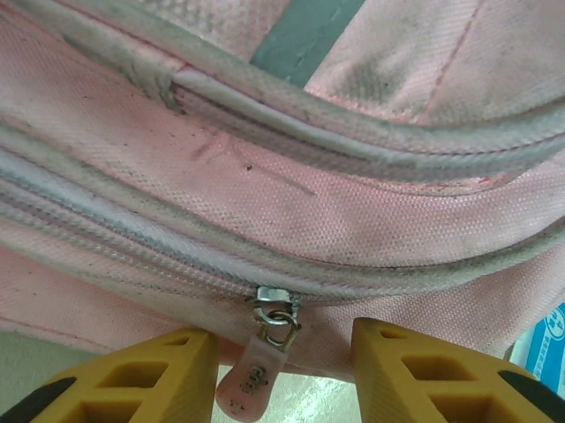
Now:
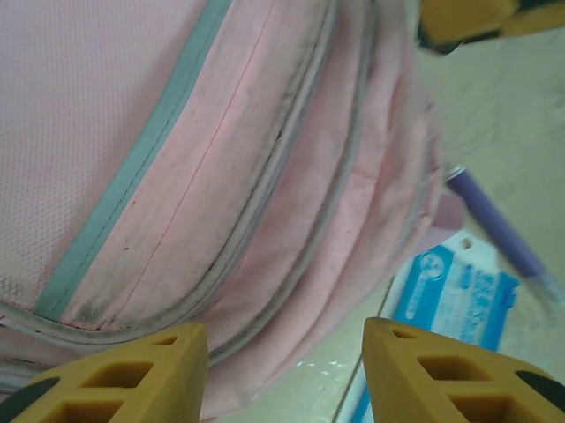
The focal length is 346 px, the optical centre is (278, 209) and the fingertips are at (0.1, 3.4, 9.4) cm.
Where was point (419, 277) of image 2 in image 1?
[544, 333]
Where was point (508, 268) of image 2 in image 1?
out of view
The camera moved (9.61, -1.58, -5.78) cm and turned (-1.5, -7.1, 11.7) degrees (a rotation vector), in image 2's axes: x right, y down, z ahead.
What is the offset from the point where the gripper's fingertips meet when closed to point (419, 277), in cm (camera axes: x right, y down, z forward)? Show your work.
Match in image 1: (544, 333)
Lens distortion: small
Without the rotation = (544, 333) rotated by (1.5, 7.1, -11.7) degrees = (639, 270)
Shift in x = 639 - 419 = 220 px
Pixels from centre = 639 - 278 = 361 px
Depth = (focal length × move right - pixels from centre × move ahead) / shift = (346 × 9.61 - 361 × (-5.78)) / 220 = (3325.06 - (-2086.58)) / 220 = 5411.64 / 220 = 24.6 cm
Right of the camera = (x - centre x) × depth / focal length = (419 - 278) × 24.6 / 346 = 10.0 cm
Down from the camera = (y - centre y) × depth / focal length = (277 - 209) × 24.6 / 346 = 4.8 cm
From the fingertips = (right, down, depth) - fingertips = (10.0, 4.8, 24.6) - (0.1, 3.4, 9.4) = (9.9, 1.4, 15.2) cm
Would the fingertips close on that exact spot? no
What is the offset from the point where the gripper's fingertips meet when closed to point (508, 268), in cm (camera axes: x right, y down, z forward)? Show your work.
Match in image 1: out of view, so can't triangulate
Depth by eye ≈ 25.8 cm
Right of the camera ≈ 17.4 cm
Down from the camera ≈ 4.5 cm
From the fingertips = (right, down, depth) - fingertips = (17.4, 4.5, 25.8) - (0.1, 3.4, 9.4) = (17.3, 1.1, 16.4) cm
Would the fingertips close on that exact spot? no
